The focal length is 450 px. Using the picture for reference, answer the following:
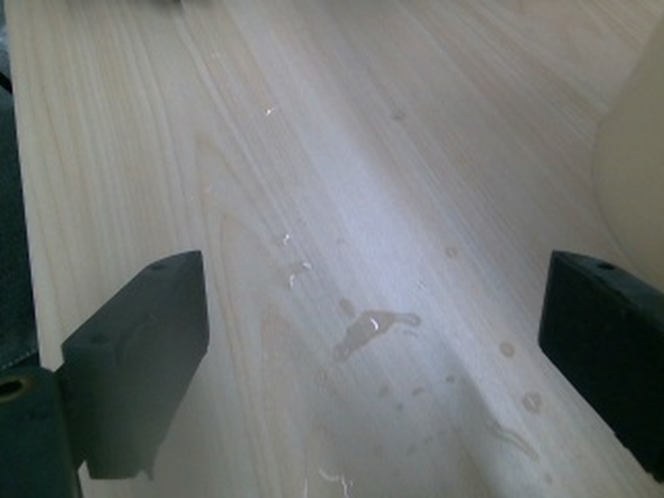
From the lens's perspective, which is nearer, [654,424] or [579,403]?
[654,424]

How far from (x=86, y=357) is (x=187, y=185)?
0.397ft

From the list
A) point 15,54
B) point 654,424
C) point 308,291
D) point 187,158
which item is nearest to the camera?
point 654,424

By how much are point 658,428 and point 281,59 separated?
0.197 meters

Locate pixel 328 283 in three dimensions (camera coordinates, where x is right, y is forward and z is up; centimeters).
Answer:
(-0.1, 15.1, -1.1)

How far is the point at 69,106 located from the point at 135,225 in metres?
0.077

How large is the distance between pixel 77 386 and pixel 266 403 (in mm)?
77

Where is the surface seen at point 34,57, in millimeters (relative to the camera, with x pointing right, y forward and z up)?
(-144, 217, 93)

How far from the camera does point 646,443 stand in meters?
0.069

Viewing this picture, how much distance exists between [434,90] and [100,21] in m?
0.173

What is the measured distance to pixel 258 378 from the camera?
13.7 cm

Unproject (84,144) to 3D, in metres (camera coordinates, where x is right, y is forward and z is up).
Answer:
(-0.103, 0.187, 0.044)

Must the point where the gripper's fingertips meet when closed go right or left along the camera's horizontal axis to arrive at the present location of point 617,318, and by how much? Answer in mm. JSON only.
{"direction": "right", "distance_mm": 39}

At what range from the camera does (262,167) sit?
177mm

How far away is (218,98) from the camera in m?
0.198

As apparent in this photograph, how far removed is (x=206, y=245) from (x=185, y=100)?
0.251 ft

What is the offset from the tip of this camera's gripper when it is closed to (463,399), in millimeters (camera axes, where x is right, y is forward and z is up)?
(29, 19, -38)

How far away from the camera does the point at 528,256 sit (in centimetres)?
15.3

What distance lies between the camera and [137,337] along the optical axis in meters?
0.068

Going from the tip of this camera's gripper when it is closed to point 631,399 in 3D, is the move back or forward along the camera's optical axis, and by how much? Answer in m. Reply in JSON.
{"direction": "back", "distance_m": 0.040}

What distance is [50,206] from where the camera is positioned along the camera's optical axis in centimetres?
17.2

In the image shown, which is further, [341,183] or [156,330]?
[341,183]

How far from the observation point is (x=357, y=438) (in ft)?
0.418

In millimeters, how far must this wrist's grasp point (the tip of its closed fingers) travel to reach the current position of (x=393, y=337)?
37

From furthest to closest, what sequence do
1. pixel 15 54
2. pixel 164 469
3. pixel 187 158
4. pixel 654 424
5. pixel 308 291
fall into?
pixel 15 54, pixel 187 158, pixel 308 291, pixel 164 469, pixel 654 424

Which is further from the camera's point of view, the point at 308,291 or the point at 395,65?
the point at 395,65

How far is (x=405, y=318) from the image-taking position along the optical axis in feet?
0.473
